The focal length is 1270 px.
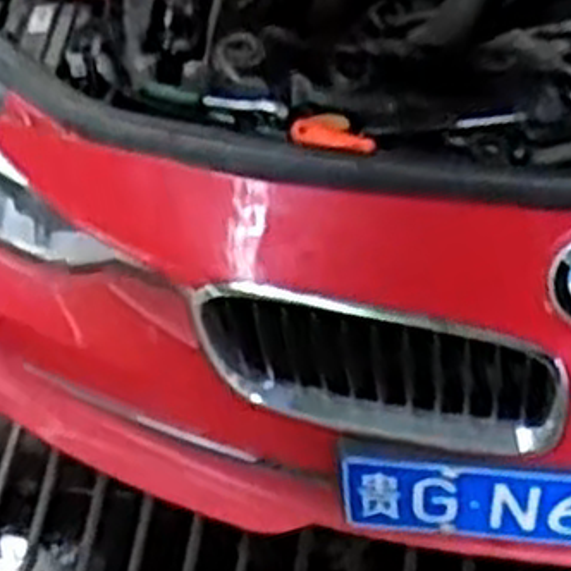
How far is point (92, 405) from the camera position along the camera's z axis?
1488 millimetres

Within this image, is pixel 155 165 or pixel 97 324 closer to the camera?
pixel 155 165

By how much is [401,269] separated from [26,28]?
1.616 ft

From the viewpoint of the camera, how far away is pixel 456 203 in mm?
1069

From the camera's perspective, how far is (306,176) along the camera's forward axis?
1.127m

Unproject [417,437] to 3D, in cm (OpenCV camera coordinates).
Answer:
(12.4, 14.3, 118.7)

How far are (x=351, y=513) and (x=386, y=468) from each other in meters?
0.073

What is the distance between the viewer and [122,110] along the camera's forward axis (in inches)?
48.05

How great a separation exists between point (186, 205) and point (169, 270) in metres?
0.078

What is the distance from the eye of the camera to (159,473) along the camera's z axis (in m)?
1.514

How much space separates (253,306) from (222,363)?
0.075 meters

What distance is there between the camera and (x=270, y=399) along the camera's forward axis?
1204 mm

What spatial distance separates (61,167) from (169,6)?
0.200 metres

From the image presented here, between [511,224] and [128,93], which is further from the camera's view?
[128,93]

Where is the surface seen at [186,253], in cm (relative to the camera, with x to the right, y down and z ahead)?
(-9.0, -2.9, 116.7)

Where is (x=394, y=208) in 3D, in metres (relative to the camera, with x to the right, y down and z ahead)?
(0.093, -0.065, 1.090)

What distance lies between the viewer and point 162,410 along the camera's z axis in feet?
4.433

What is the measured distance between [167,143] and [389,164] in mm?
216

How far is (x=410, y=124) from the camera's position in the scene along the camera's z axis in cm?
119.0

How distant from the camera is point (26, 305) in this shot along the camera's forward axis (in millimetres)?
1297
